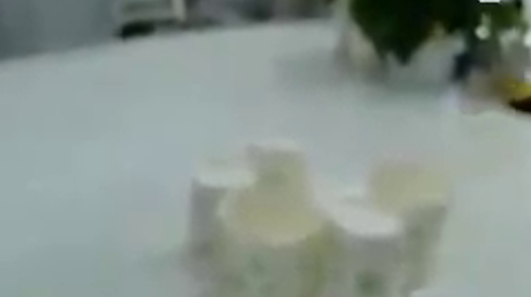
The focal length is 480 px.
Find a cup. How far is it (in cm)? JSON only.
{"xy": [411, 193], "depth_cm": 35.9}
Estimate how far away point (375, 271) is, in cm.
30.5
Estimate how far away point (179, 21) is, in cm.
309.3
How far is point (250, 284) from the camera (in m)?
0.31
